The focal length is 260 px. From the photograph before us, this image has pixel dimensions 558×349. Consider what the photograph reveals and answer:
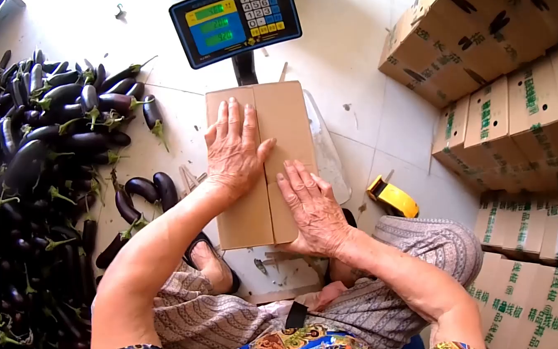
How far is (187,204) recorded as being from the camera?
0.326 metres

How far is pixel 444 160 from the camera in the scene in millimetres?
763

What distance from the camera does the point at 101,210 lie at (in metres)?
0.684

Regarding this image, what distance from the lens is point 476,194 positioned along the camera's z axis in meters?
0.774

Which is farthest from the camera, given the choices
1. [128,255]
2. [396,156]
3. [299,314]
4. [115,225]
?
[396,156]

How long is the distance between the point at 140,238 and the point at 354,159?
0.648m

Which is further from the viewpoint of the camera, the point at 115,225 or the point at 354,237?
the point at 115,225

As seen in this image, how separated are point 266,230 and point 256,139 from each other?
0.510 ft

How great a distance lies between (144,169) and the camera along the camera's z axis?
2.309ft

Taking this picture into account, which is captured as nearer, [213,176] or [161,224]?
[161,224]

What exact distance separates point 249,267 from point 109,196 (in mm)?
502

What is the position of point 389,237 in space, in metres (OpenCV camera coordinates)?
(0.249, 0.133, 0.517)

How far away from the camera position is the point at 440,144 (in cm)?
75.7

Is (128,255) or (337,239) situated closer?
(128,255)

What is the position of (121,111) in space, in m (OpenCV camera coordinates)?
(-0.460, -0.200, 0.635)

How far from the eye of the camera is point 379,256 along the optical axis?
33.7cm

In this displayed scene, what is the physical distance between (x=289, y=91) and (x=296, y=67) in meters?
0.389

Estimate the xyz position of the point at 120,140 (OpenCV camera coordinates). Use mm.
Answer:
(-478, -114, 665)

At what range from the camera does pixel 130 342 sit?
0.176 m

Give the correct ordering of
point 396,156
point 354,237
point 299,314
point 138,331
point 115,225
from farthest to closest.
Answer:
1. point 396,156
2. point 115,225
3. point 299,314
4. point 354,237
5. point 138,331

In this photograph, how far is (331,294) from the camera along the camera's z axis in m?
0.534

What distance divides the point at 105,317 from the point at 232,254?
0.526 meters

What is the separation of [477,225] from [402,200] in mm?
484
